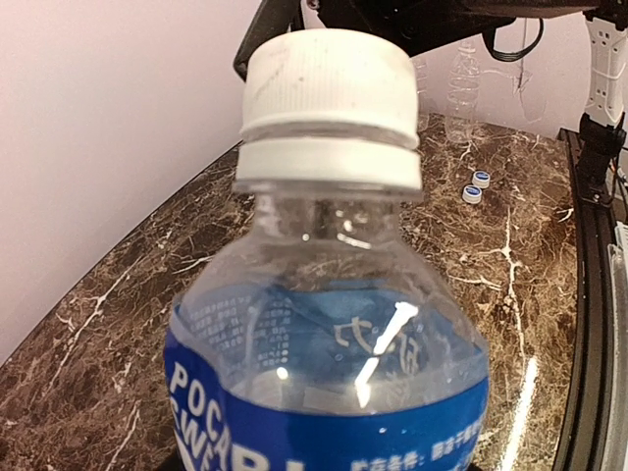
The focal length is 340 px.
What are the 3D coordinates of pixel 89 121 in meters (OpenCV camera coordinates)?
(-0.367, -0.197, 0.468)

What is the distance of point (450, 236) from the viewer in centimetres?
44.2

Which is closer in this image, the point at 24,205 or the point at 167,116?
the point at 24,205

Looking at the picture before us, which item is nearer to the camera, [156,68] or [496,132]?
[156,68]

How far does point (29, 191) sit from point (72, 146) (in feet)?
0.341

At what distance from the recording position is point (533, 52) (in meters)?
0.565

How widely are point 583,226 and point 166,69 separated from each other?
0.792m

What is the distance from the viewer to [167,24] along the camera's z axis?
1.729ft

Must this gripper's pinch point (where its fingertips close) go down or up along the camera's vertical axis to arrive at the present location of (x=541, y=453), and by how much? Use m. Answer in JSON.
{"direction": "down", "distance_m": 0.152}

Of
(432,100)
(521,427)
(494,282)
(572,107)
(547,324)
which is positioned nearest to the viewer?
(521,427)

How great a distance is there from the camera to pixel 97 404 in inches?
12.83

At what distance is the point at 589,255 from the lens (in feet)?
1.198

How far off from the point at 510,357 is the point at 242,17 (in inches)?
33.07

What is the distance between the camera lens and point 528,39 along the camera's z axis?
55.1 centimetres

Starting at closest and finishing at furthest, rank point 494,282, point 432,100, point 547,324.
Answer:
point 547,324 < point 494,282 < point 432,100

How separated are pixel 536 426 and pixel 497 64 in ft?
2.451

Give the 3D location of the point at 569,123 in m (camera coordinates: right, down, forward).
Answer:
(0.644, -0.278, 0.614)

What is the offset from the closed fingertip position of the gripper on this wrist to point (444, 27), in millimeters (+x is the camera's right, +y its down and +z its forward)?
(52, -136, 14)

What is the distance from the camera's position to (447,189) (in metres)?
0.518

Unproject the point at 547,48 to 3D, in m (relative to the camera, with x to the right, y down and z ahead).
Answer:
(0.544, -0.424, 0.540)

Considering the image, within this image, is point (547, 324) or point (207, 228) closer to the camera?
point (547, 324)

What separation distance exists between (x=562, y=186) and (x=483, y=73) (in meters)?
0.361

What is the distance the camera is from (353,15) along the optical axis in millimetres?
110

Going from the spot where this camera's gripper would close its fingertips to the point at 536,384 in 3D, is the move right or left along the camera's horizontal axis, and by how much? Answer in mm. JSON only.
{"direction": "right", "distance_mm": 237}

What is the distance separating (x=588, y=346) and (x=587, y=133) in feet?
1.260

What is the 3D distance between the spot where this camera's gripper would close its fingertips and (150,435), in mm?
312

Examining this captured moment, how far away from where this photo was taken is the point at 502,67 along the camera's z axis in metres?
0.632
